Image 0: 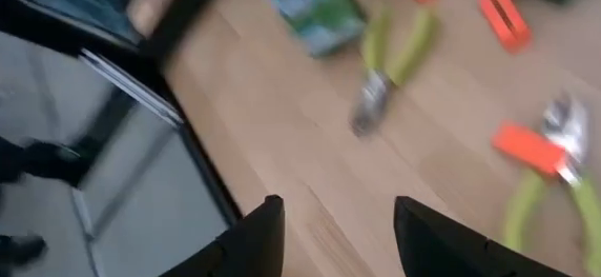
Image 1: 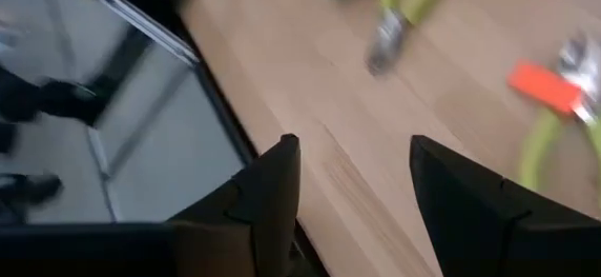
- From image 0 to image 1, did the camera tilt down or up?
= down
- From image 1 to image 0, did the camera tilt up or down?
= up
